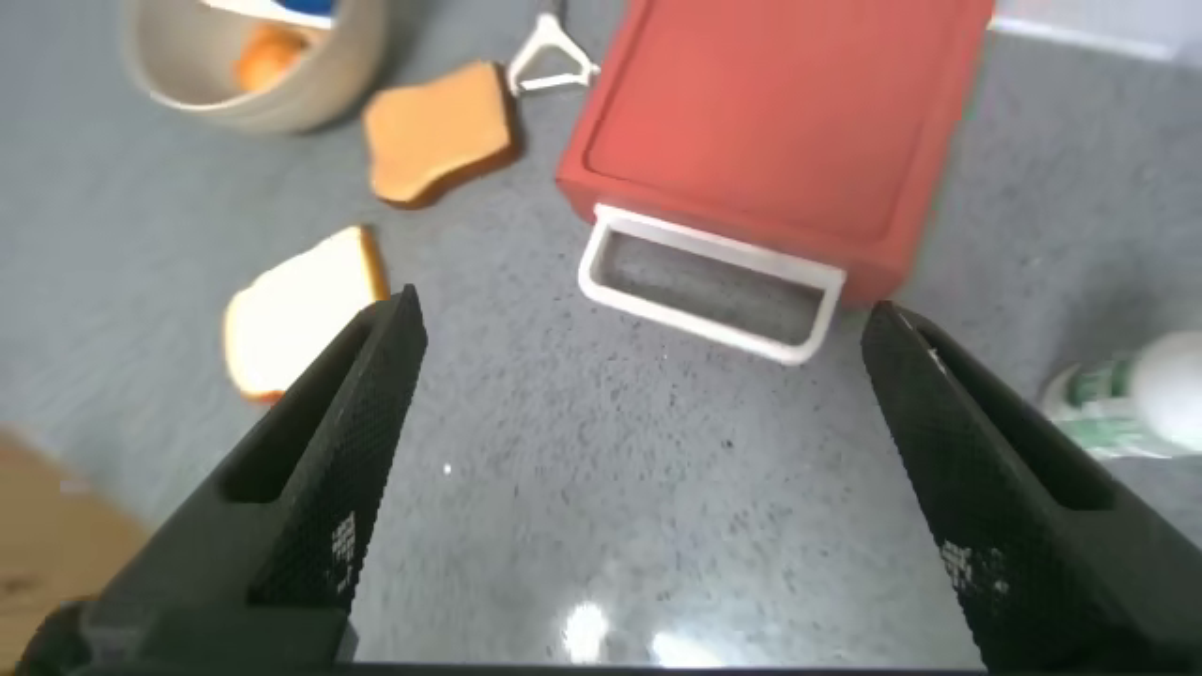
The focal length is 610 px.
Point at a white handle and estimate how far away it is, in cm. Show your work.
Pixel: (799, 271)
Edge pixels: (585, 252), (831, 321)
Apparent size = √((831 − 585)² + (321 − 252)²) = 255 px
Real size ≈ 14.9 cm
Distance = focal length × real size / apparent size = 610 × 14.9 / 255 = 35.6 cm
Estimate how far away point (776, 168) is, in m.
0.326
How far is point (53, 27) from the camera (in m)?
0.631
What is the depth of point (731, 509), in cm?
36.7
